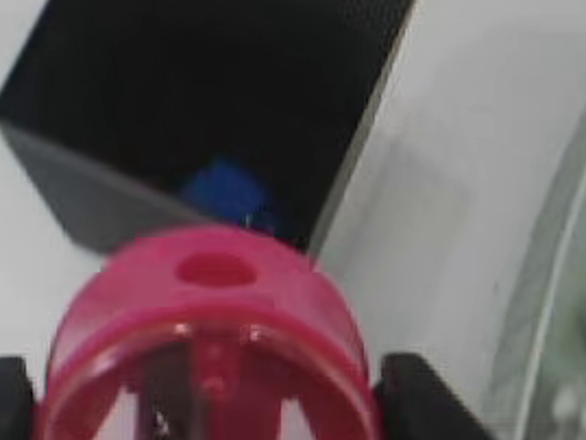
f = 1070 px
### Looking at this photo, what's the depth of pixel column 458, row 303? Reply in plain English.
In this image, the depth of pixel column 458, row 303 is roughly 32.0 cm.

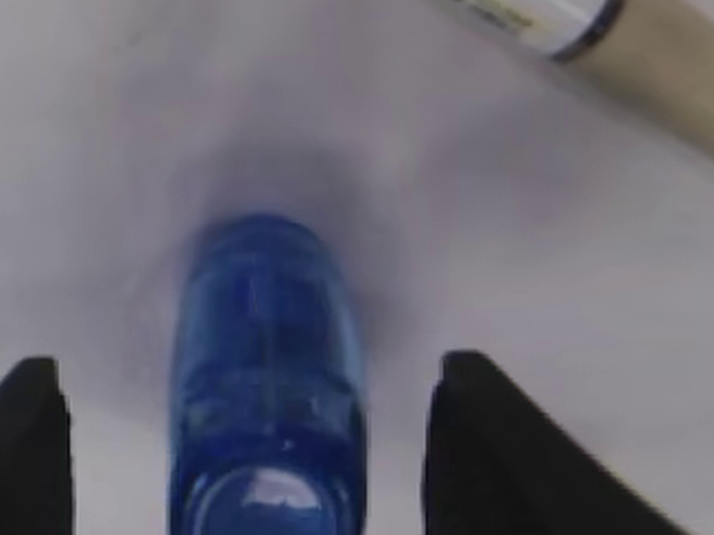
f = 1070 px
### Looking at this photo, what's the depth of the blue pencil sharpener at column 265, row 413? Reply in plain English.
In this image, the depth of the blue pencil sharpener at column 265, row 413 is roughly 10.1 cm.

